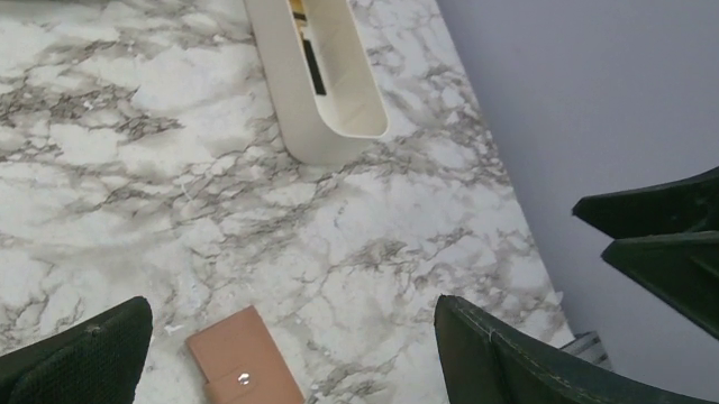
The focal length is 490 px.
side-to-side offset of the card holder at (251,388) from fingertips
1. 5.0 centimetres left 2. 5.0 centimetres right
1.
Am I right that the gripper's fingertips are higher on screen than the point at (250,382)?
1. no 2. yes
2.
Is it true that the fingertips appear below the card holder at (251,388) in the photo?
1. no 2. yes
1.
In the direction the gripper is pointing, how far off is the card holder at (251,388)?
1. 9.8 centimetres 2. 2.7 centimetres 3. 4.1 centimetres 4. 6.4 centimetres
1.
